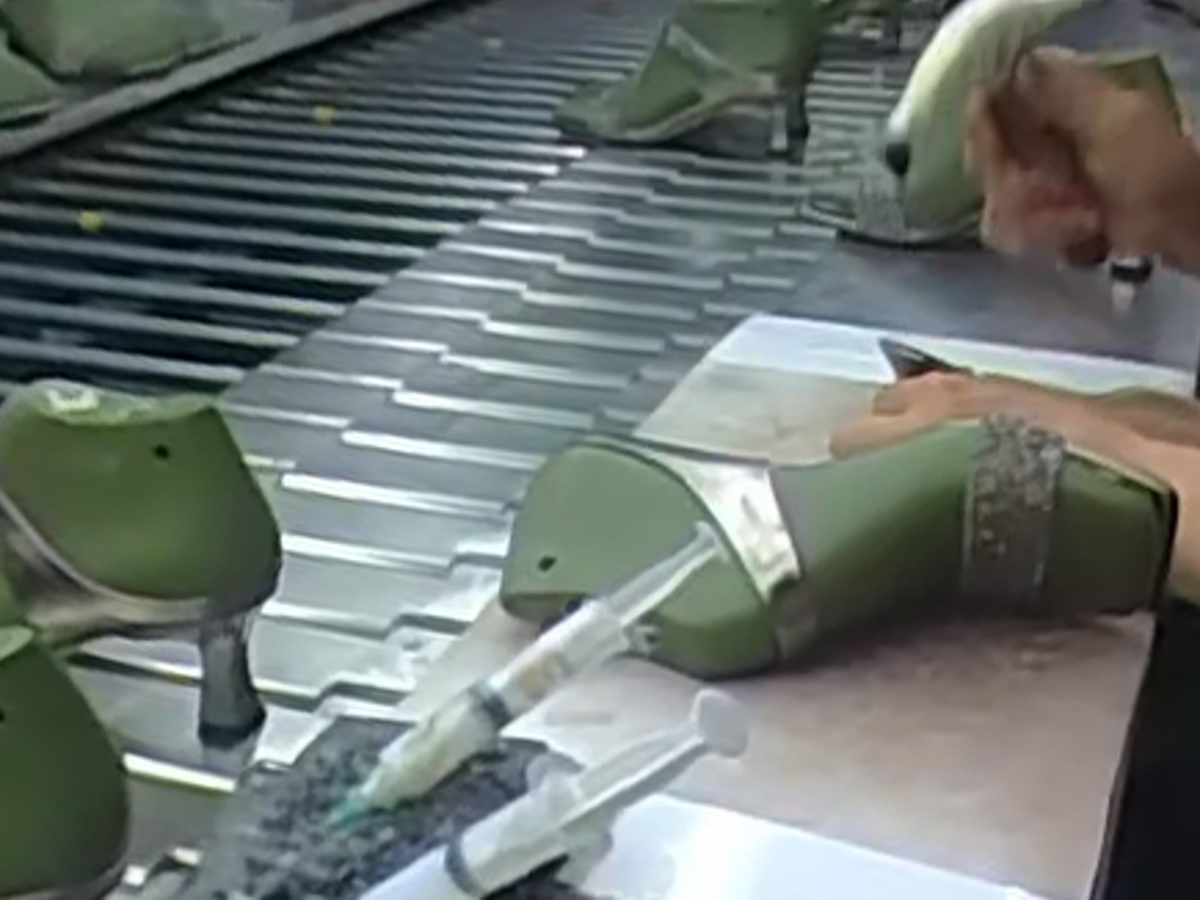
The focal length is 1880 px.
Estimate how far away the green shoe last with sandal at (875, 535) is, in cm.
70.4
